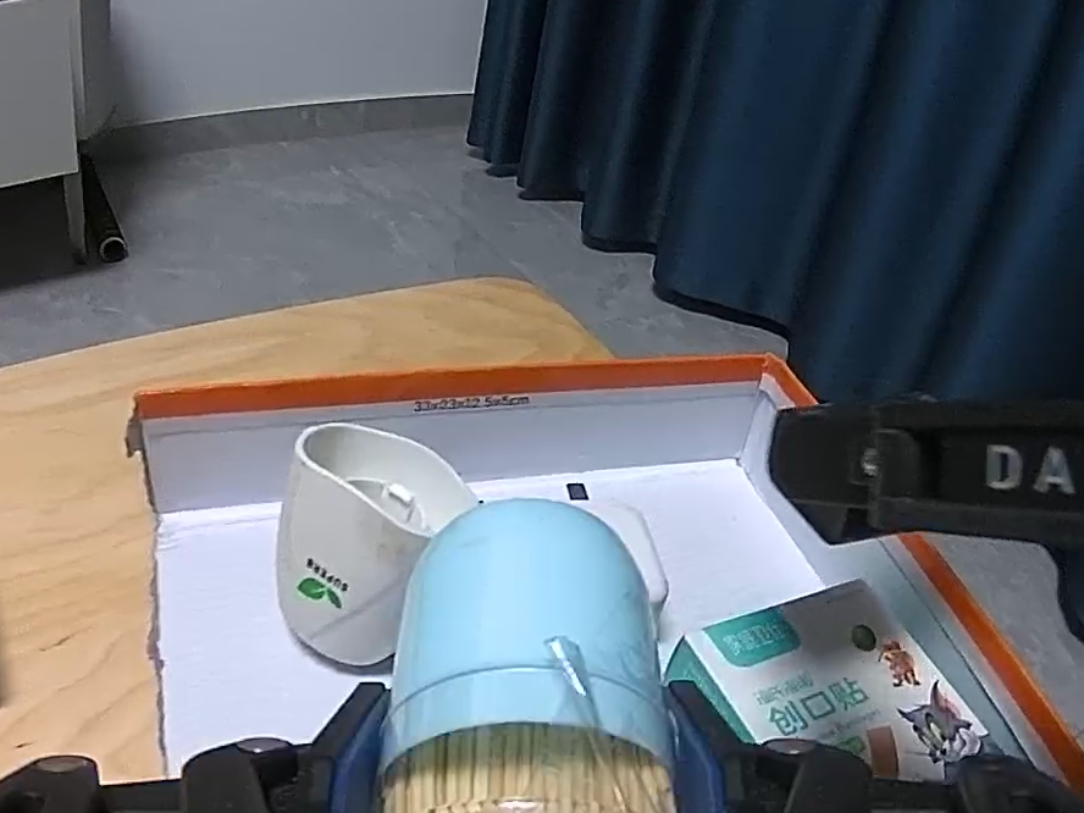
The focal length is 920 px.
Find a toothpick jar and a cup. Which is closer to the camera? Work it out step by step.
Toothpick jar: at (525, 734), depth: about 11.9 cm
Cup: at (349, 540), depth: about 22.5 cm
Comparison: 11.9 < 22.5
Closer to the camera: toothpick jar
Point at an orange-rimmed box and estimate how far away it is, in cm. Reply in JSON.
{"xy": [453, 393], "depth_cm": 29.7}
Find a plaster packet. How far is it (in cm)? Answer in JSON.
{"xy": [823, 686], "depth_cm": 23.5}
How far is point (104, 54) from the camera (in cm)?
104.5
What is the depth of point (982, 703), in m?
0.24
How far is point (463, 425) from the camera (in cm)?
30.6
